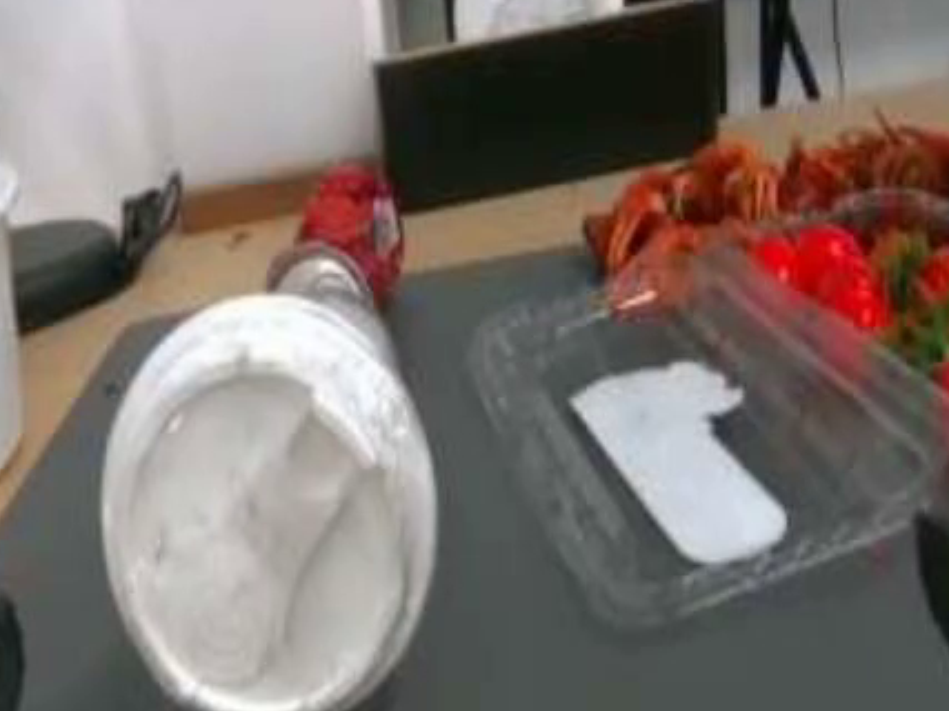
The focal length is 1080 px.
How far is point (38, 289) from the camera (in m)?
0.677
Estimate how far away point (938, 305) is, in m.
0.394
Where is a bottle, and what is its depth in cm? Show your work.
Position in the image: (270, 514)
Edge pixels: (102, 547), (435, 491)
Size in pixels = √((435 - 102)² + (547 - 491)²) = 338 px
Physical size ≈ 8.7 cm
Depth = focal length · physical size / size in pixels = 1080 · 8.7 / 338 = 27.8 cm
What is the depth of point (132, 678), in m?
0.353
